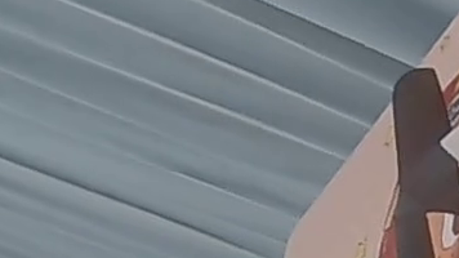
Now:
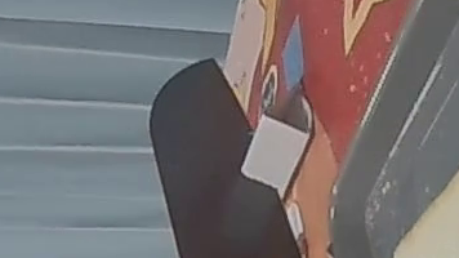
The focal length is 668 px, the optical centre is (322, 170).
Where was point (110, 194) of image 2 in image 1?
[217, 153]
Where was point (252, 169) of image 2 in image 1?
[447, 144]
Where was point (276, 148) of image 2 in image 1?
out of view
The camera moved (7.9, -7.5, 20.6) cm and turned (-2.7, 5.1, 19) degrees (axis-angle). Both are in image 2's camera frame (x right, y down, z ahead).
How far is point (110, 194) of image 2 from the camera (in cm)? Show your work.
Same point in image 1: (217, 153)
Lens distortion: too large to triangulate
Estimated depth ≈ 172.5 cm
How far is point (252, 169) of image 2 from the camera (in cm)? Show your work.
Same point in image 1: (447, 144)
Lens distortion: small
Corrected for the turn = (447, 144) rotated by (2.7, -5.1, -19) degrees = (368, 84)
Parallax in x = 368 - 252 = 116 px
Pixels from centre = 368 - 322 = 46 px
Depth = (focal length · move right - pixels from centre · move ahead) / parallax = (668 · 7.9 - 46 · 20.6) / 116 = (5277.2 - 947.6) / 116 = 4329.6 / 116 = 37.3 cm
